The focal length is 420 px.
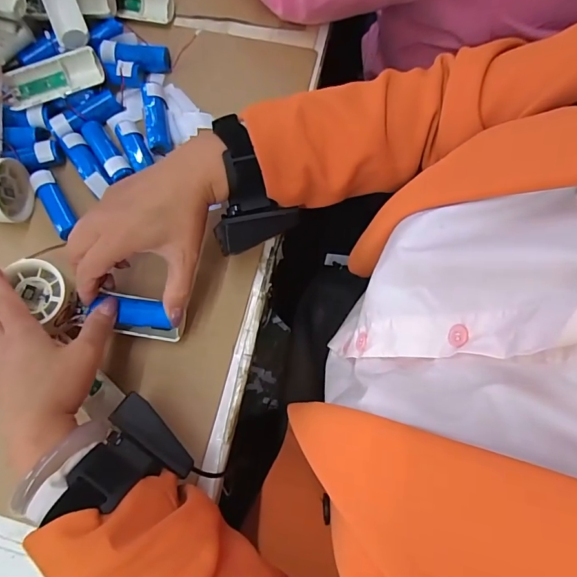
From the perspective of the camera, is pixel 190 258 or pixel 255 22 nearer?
pixel 190 258

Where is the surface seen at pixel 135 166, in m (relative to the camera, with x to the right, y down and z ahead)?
(-0.147, -0.117, 0.395)

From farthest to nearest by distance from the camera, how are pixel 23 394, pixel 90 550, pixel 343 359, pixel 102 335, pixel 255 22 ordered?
pixel 255 22 > pixel 343 359 > pixel 102 335 > pixel 23 394 > pixel 90 550

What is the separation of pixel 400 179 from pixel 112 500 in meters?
0.312

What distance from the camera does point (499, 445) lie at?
0.175 m

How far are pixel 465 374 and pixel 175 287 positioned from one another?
0.210 meters

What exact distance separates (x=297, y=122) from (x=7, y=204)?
0.283 metres

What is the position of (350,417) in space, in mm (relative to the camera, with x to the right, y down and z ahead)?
(35, 74, 242)

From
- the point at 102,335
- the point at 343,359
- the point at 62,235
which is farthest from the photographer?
the point at 62,235

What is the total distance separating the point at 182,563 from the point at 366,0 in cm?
46.0

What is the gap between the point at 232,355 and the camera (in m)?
0.365

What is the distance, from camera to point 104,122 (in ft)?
1.386

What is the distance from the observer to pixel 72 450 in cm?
25.1

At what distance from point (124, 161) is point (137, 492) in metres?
0.292

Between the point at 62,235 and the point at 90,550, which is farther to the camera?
the point at 62,235

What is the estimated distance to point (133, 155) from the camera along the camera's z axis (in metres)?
0.398

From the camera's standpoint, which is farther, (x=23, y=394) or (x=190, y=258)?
(x=190, y=258)

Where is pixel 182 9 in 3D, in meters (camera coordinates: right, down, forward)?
(-0.117, -0.308, 0.461)

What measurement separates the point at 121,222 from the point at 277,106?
14.8cm

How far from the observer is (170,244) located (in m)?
0.314

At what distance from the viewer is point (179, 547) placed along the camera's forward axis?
0.236 metres

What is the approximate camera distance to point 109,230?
0.305 meters

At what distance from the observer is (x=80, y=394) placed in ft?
0.909
